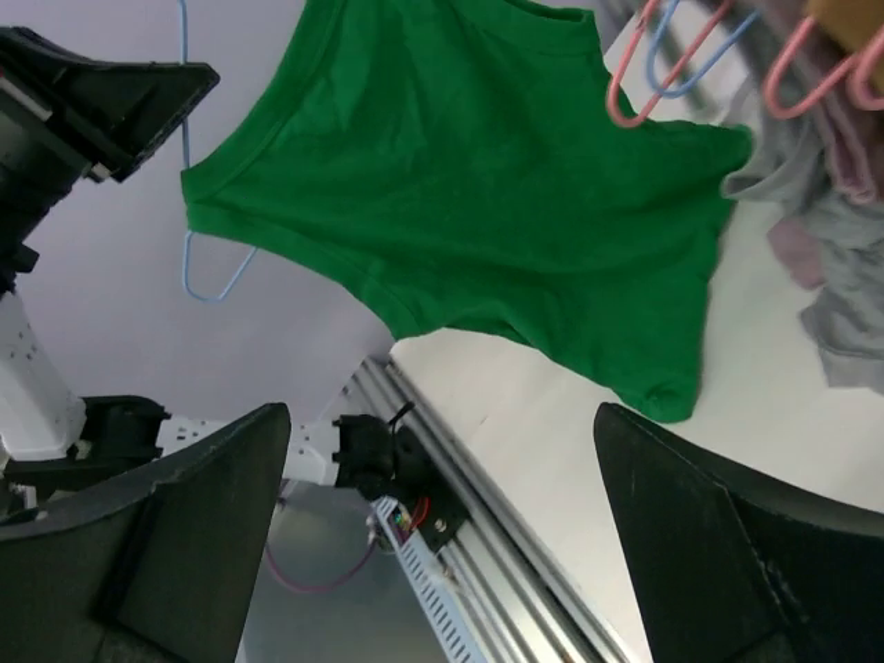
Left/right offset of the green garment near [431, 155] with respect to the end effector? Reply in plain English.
With respect to the gripper tips, the lateral displacement of the green garment is 0.9 cm to the left.
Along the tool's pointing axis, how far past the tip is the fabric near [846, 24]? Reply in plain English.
Only counting the approach direction, the fabric near [846, 24] is forward of the fingertip plane by 16.9 cm.
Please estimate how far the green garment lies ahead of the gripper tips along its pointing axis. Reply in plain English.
The approach depth from the fingertips to the green garment is about 29.0 cm.
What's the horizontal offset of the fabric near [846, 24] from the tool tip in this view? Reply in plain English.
Laterally, the fabric near [846, 24] lies away from the gripper tips by 17.4 cm to the right.
